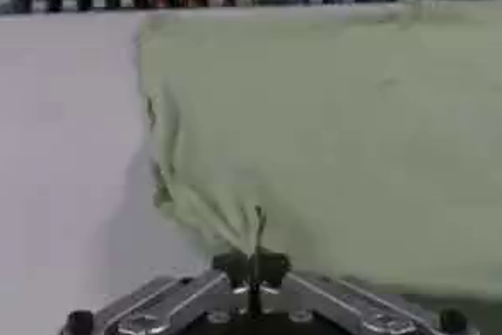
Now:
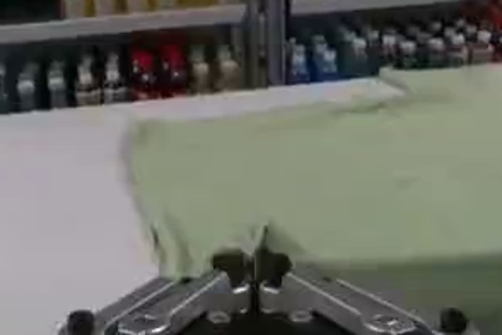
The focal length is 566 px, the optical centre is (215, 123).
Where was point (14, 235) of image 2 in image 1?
[6, 119]
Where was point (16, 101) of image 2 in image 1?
hidden
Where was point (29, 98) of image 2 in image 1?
hidden
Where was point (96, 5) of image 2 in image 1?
out of view
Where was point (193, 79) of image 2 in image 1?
hidden
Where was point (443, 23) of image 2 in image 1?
out of view
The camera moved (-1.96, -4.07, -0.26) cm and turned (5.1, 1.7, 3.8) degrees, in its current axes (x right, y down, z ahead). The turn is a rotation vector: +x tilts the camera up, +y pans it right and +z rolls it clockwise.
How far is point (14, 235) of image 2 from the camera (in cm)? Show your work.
Match in image 1: (6, 119)
Lens distortion: small
With the camera's turn undone = (6, 119) rotated by (-5.1, -1.7, -3.8) degrees = (-12, 184)
Disparity in y = 184 - 235 = -51 px
Pixels from centre = 184 - 123 = 61 px
Depth = (focal length * move down - pixels from centre * move ahead) / disparity = (566 * (-4.07) - 61 * (-0.26)) / (-51) = (-2303.62 - (-15.86)) / (-51) = -2287.76 / (-51) = 44.9 cm
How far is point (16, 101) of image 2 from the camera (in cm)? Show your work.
Match in image 1: hidden, so can't triangulate
Depth by eye ≈ 137.8 cm
